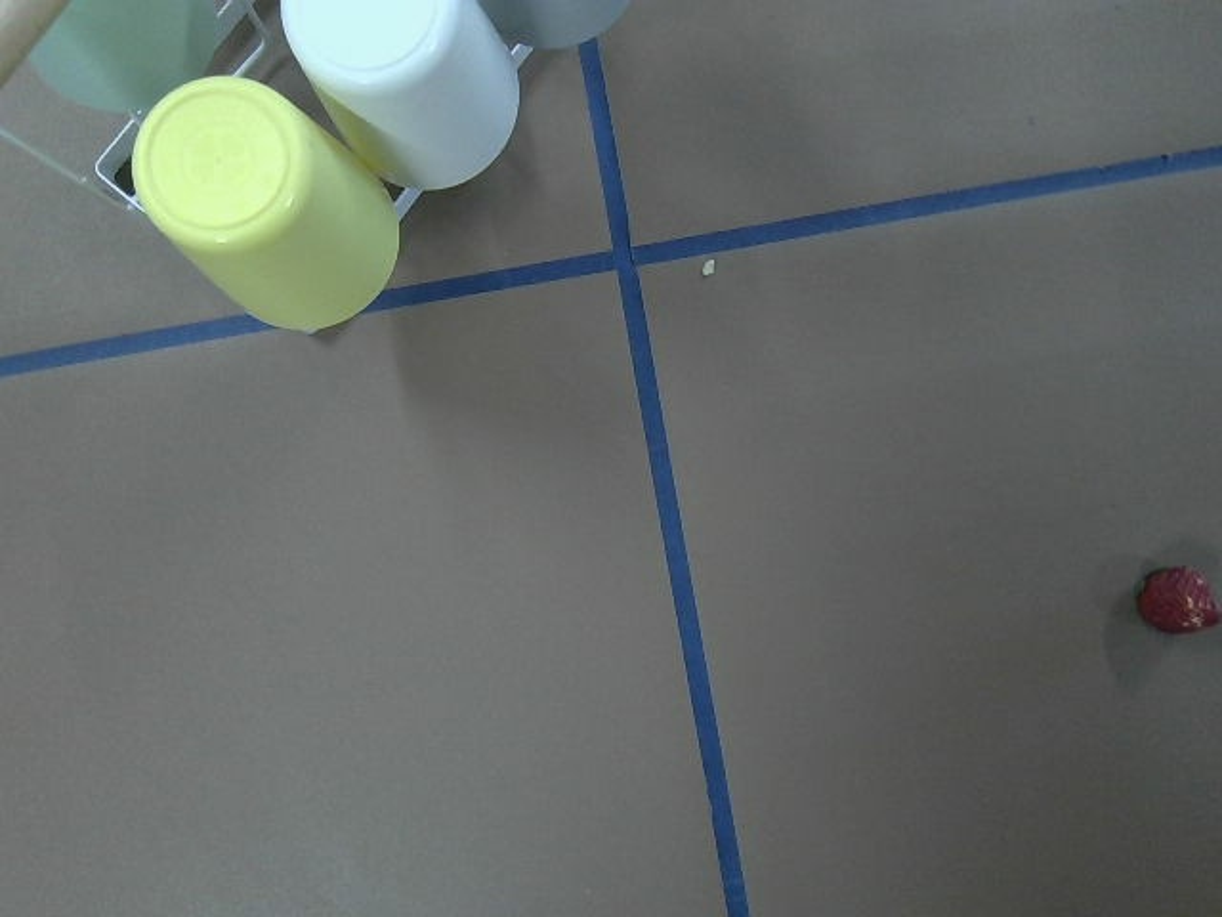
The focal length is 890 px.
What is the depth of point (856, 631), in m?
0.417
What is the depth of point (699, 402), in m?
0.424
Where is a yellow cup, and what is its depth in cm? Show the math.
Location: (243, 182)
Opposite edges: (153, 110), (375, 295)
Span in pixels = sqrt((375 - 153)^2 + (295 - 110)^2) = 289 px
Physical span ≈ 9.6 cm
Distance from the camera = focal length * physical span / span in pixels = 890 * 9.6 / 289 = 29.6 cm
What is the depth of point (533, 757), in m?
0.416
